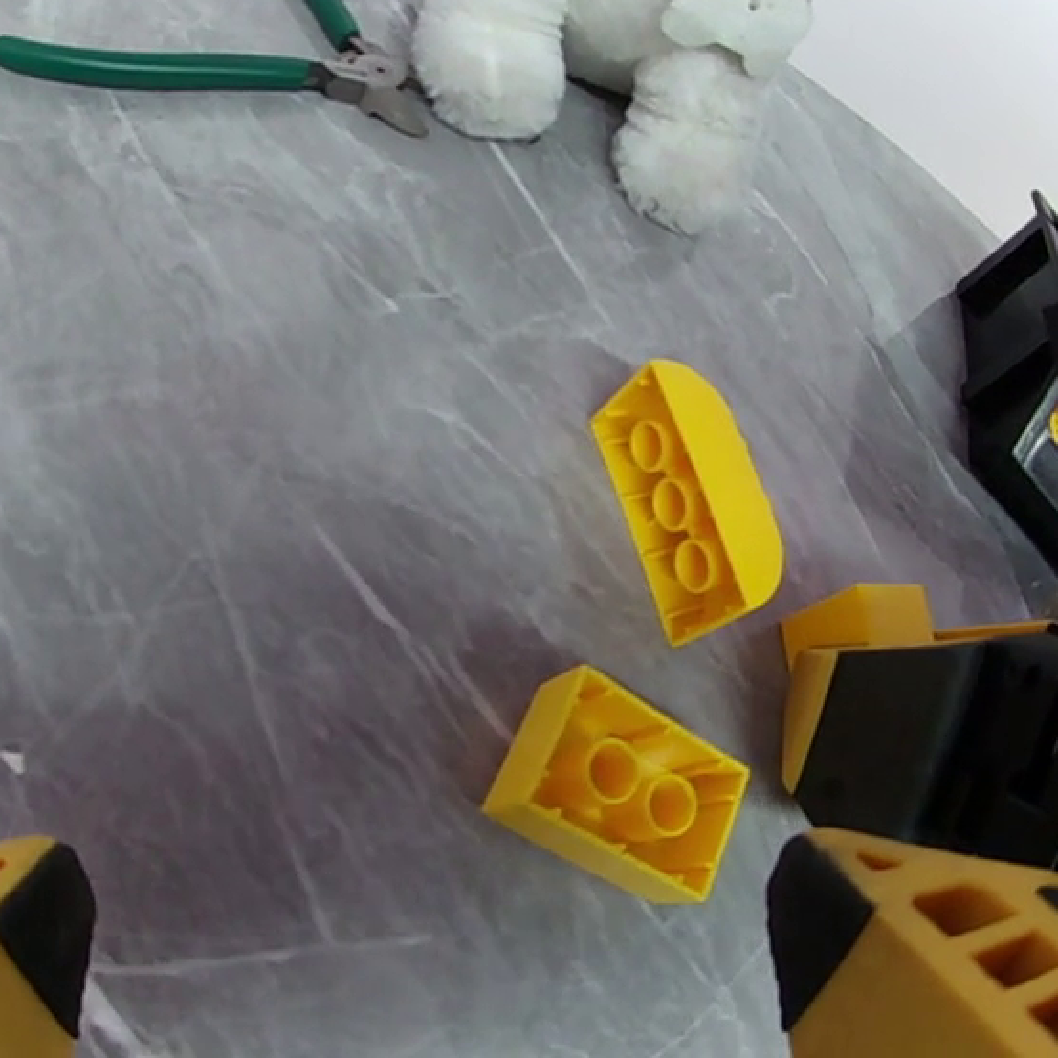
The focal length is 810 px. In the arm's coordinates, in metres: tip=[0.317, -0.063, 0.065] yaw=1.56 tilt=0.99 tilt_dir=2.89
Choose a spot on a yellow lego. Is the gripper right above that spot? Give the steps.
Yellow lego: pixel (603, 781)
Going straight down, the gripper lands at: (331, 879)
Error right in the picture ≈ 0.051 m
Error up in the picture ≈ 0.020 m
Picture right, in the arm's axes = (cos(yaw), sin(yaw)) = (cos(1.56), sin(1.56)) = (0.011, 1.000)
Picture up, in the arm's axes = (-sin(yaw), cos(yaw)) = (-1.000, 0.011)
Move = error right * picture right + error up * picture up = 0.051 * (0.011, 1.000) + 0.020 * (-1.000, 0.011) = (-0.019, 0.051) m
Target = tip + move = (0.317, -0.063) + (-0.019, 0.051) = (0.298, -0.012) m
Distance to move = sqrt((-0.019)^2 + 0.051^2) = 0.054 m
Lined up (within 0.02 m)? 0.054 >= 0.02, so no
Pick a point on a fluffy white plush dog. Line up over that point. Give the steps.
Fluffy white plush dog: pixel (666, 0)
Going straight down, the gripper lands at: (331, 879)
Error right in the picture ≈ 0.066 m
Error up in the picture ≈ 0.225 m
Picture right, in the arm's axes = (cos(yaw), sin(yaw)) = (cos(1.56), sin(1.56)) = (0.011, 1.000)
Picture up, in the arm's axes = (-sin(yaw), cos(yaw)) = (-1.000, 0.011)
Move = error right * picture right + error up * picture up = 0.066 * (0.011, 1.000) + 0.225 * (-1.000, 0.011) = (-0.224, 0.068) m
Target = tip + move = (0.317, -0.063) + (-0.224, 0.068) = (0.093, 0.005) m
Distance to move = sqrt((-0.224)^2 + 0.068^2) = 0.234 m
Lined up to begin with (within 0.02 m)? 0.234 >= 0.02, so no
